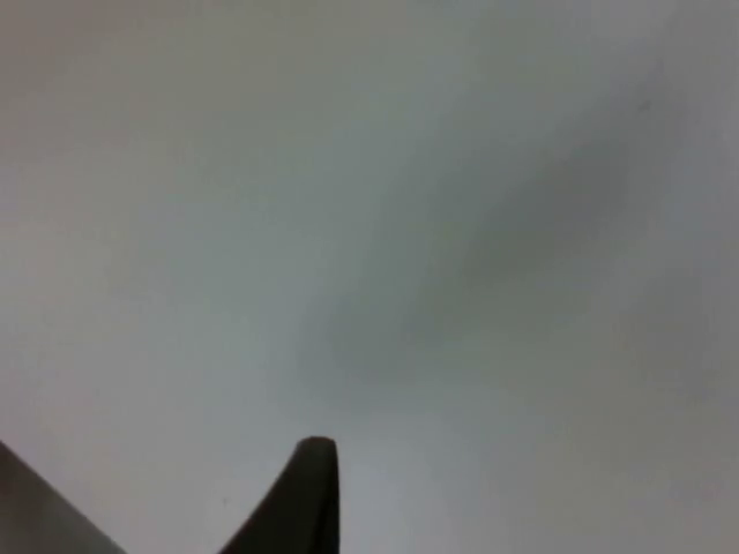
what depth is the spot at pixel (676,182) at
a. 0.291m
b. 0.482m
c. 0.798m
d. 0.176m

a

How far away does the spot at pixel (106,537) sit from the point where this was shot?
a. 0.629m
b. 0.299m

b

how far away is the spot at pixel (173,119) from the camera in this shot
a. 0.148m
b. 0.297m

b

